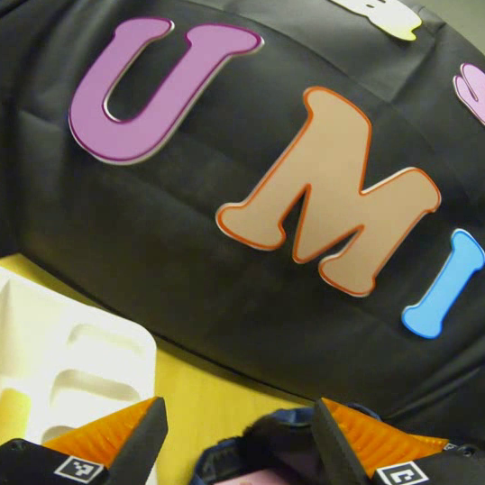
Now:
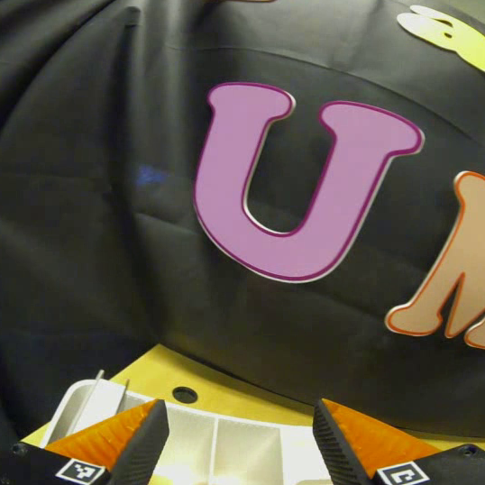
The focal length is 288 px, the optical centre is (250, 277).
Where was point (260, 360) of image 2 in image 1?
[95, 263]
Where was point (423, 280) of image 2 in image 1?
[259, 181]
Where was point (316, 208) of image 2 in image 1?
[156, 99]
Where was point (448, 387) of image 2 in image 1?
[300, 326]
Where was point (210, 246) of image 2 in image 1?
[69, 138]
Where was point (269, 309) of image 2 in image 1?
[104, 203]
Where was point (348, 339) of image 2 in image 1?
[176, 242]
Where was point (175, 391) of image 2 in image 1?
hidden
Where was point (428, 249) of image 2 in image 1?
[269, 155]
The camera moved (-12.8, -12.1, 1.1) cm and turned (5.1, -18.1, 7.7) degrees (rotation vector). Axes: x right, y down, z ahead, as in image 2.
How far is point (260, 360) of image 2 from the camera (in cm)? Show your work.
In image 1: (95, 263)
Lens distortion: too large to triangulate
Depth ≈ 47.8 cm
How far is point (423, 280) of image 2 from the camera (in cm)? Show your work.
In image 1: (259, 181)
Lens distortion: too large to triangulate
Depth ≈ 34.9 cm
